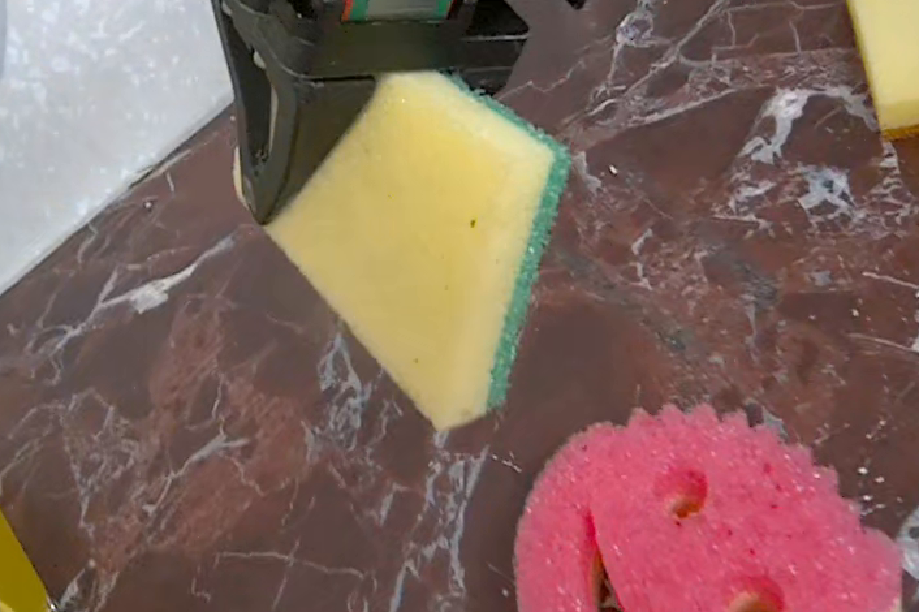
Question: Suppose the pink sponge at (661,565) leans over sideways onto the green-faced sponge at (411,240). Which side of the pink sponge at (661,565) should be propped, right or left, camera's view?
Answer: left

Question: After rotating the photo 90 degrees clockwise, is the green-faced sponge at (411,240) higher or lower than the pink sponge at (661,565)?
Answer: higher

